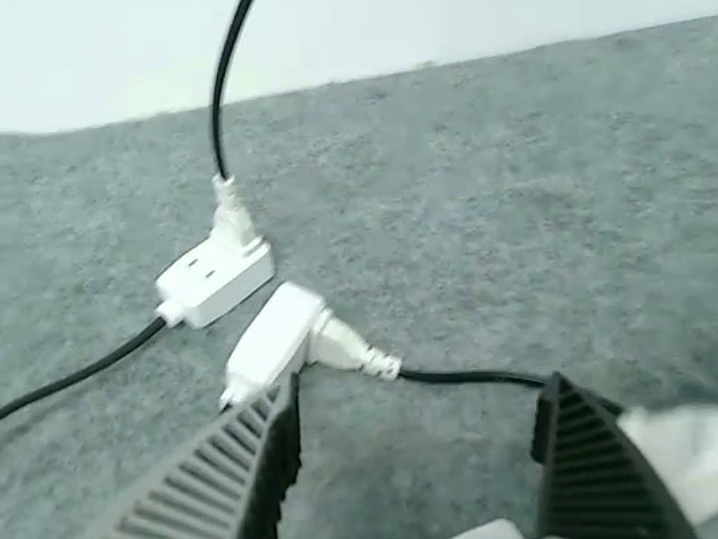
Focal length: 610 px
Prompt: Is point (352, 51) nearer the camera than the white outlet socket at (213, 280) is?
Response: no

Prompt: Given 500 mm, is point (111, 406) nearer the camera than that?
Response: yes

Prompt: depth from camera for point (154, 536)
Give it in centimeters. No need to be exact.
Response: 8 cm

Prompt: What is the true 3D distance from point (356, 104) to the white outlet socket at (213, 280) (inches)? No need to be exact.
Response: 8 in

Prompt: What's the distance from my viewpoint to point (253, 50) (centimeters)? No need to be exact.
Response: 43 cm

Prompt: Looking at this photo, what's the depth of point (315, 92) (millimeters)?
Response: 447 mm

